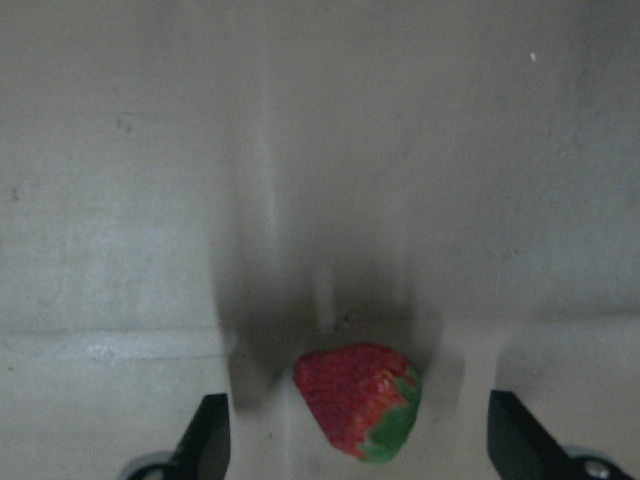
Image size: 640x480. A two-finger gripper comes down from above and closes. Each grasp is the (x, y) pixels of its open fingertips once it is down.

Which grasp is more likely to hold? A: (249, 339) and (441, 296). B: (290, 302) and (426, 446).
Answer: B

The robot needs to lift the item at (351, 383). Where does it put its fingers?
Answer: [[262, 394], [450, 361]]

